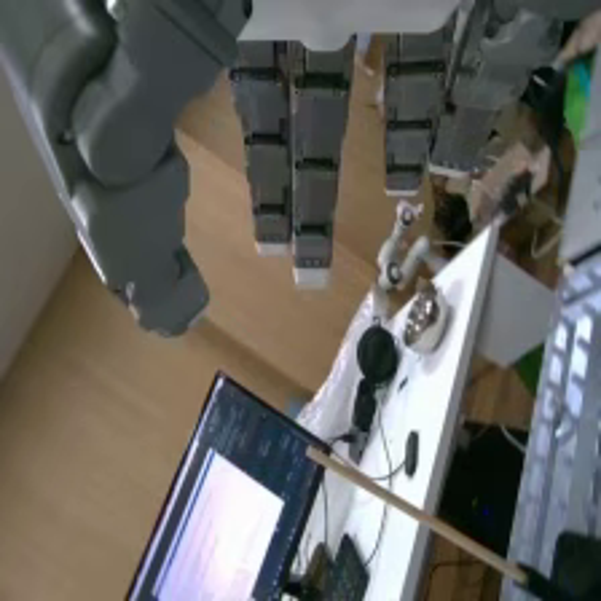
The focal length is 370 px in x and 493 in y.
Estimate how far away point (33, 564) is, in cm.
225.1
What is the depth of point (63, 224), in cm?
243.1
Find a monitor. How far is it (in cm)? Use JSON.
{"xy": [232, 521], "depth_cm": 87.3}
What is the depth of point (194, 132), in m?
2.79
